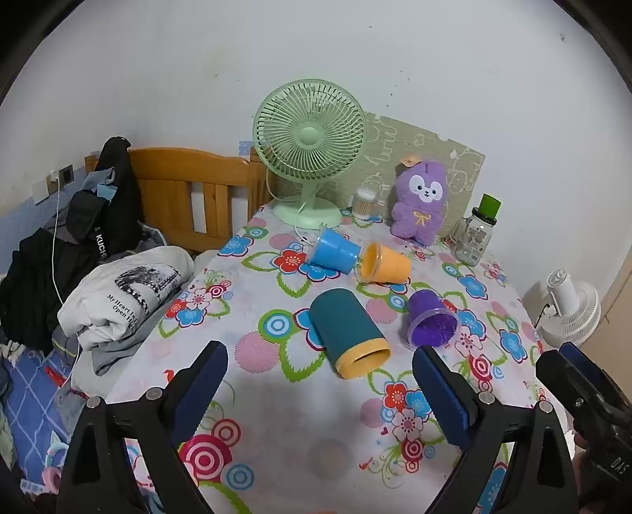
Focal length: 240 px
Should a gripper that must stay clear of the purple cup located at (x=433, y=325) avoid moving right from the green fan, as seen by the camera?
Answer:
Yes
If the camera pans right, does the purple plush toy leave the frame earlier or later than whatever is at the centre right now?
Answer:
Later
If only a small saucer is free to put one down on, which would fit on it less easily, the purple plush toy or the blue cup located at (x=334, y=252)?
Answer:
The purple plush toy
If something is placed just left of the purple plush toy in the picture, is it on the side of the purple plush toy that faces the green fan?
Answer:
Yes
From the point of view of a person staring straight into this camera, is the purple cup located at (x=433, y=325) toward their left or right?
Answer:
Left
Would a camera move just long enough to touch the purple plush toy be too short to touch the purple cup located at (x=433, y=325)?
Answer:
No
